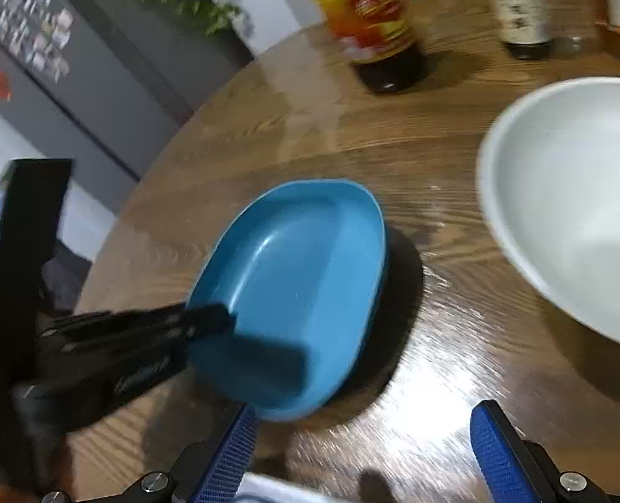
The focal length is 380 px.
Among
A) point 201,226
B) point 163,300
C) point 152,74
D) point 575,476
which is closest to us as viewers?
point 575,476

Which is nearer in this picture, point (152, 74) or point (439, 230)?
point (439, 230)

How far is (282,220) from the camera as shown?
24.7cm

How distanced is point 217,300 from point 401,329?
0.391ft

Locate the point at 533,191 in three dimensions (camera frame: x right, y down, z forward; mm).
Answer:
(98, -30, 148)

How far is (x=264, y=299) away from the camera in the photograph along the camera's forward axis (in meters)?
0.226

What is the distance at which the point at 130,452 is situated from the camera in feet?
0.747

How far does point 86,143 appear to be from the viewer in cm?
124.2

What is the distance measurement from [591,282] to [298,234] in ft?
0.552

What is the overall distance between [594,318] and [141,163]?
4.750 ft

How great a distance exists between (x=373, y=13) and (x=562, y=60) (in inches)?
6.12

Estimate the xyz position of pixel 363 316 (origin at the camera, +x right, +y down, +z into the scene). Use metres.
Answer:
(0.025, 0.030, 0.174)

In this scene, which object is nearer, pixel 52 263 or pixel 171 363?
pixel 171 363

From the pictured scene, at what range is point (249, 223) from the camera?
0.249 metres

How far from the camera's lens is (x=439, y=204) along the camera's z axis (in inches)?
8.24

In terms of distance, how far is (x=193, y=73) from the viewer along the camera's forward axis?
3.638ft

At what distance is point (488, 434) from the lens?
8.9 centimetres

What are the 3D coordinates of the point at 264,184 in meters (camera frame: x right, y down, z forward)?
(-0.037, -0.055, 0.307)

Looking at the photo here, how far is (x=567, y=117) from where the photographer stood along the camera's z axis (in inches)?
5.72

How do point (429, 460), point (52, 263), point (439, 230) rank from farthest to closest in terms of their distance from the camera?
point (52, 263) > point (439, 230) > point (429, 460)

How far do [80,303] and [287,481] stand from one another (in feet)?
1.160

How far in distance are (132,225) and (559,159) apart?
16.37 inches
